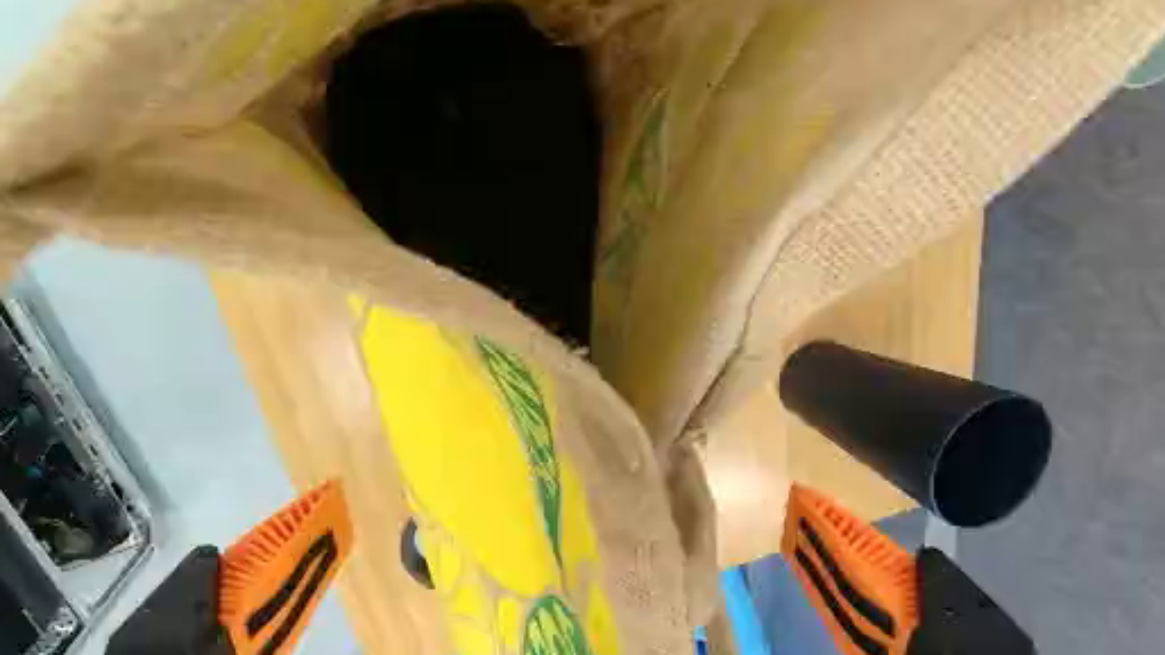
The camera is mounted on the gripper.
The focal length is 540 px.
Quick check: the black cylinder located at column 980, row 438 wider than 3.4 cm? yep
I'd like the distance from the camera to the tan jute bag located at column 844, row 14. 13.7 cm
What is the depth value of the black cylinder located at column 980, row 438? 36.1 cm
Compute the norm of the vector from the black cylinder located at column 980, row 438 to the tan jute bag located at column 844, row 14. 33.4 cm
